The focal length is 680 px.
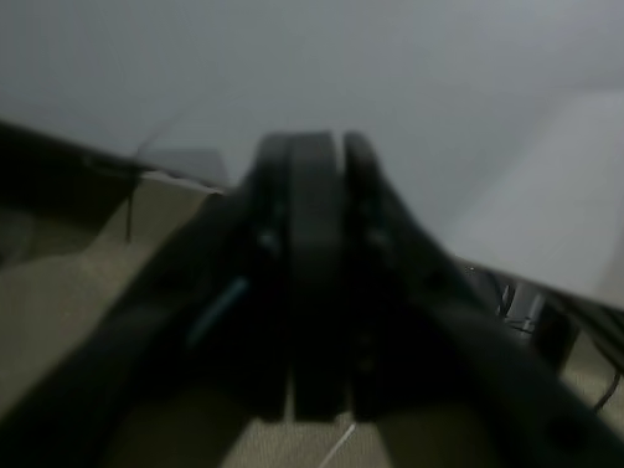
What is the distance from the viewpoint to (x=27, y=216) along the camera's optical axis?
2.852 feet

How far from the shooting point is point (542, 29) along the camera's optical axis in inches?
5.82

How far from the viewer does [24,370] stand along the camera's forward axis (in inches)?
36.60

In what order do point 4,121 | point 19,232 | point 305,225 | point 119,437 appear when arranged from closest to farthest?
point 119,437 → point 305,225 → point 4,121 → point 19,232

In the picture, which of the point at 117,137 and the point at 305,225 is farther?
the point at 117,137

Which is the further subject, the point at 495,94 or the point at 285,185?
the point at 495,94

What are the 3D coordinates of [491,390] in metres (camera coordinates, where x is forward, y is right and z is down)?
(0.068, 0.018, 0.016)

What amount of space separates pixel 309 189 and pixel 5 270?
34.85 inches

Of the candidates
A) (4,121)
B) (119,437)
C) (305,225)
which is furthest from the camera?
(4,121)

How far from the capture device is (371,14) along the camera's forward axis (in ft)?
0.477

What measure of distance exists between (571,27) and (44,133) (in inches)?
4.66

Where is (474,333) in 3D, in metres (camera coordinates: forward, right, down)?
(0.076, 0.018, 0.011)

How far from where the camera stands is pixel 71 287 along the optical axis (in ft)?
2.968

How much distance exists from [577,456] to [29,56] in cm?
13.0

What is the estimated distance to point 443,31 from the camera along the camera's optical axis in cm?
14.7

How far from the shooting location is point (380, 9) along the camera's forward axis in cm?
14.5

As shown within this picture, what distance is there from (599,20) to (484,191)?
0.148 ft

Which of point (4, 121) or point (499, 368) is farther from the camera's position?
point (4, 121)

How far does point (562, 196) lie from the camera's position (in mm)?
158

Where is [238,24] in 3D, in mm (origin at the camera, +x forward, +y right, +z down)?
(144, -16, -45)

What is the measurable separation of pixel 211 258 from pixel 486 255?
9.0 centimetres

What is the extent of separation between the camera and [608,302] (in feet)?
0.547
